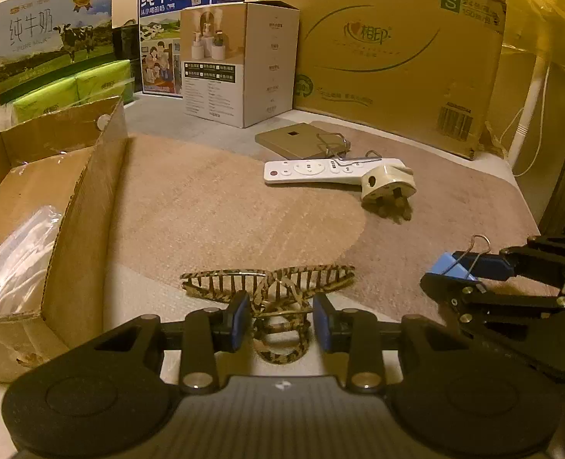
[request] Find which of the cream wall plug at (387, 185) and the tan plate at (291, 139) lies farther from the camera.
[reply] The tan plate is the more distant one.
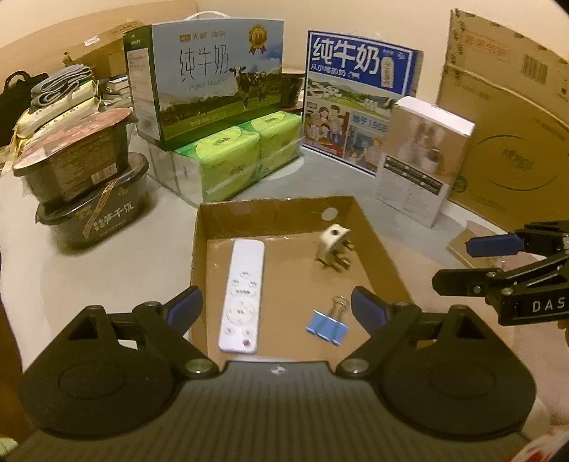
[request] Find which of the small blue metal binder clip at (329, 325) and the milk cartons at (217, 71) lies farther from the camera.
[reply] The milk cartons is the more distant one.
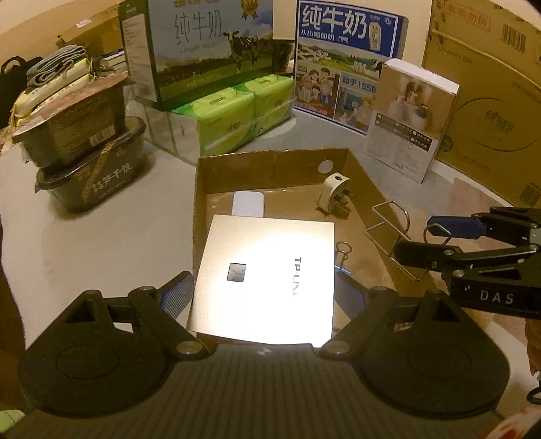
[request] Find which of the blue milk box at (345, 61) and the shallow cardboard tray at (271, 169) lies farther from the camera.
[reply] The blue milk box is the more distant one.
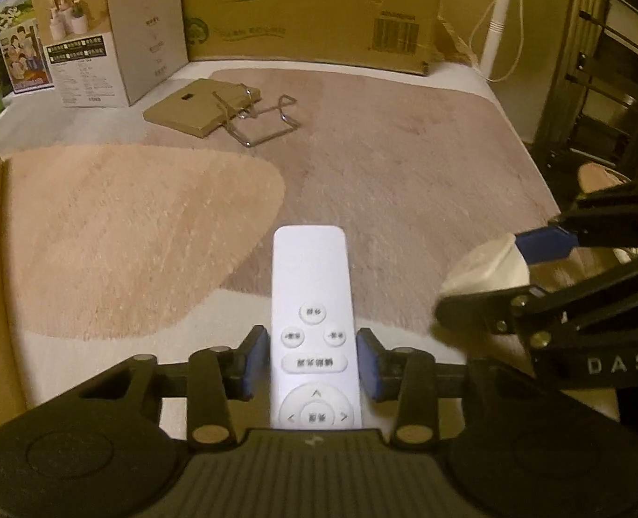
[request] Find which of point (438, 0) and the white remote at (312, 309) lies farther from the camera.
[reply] Point (438, 0) is the more distant one.
